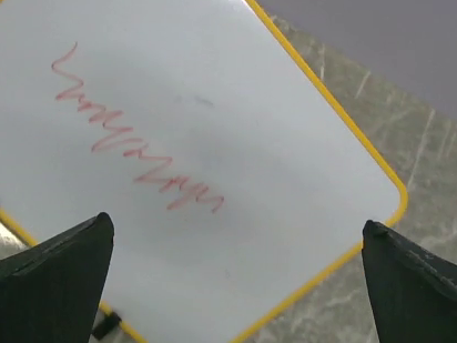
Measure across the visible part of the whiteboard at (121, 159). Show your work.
True size ≈ 27.9 cm
Edge pixels: (26, 239), (277, 31)
Size in pixels = sqrt((277 - 26)^2 + (239 - 31)^2) = 326 px
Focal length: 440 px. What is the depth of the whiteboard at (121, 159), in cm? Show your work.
Distance = focal length * true size / size in pixels = 440 * 27.9 / 326 = 37.7 cm
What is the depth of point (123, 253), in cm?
38.4
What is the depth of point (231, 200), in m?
0.373
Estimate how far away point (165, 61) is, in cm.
34.1
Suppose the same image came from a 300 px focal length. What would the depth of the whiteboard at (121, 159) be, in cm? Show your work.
Distance = focal length * true size / size in pixels = 300 * 27.9 / 326 = 25.7 cm
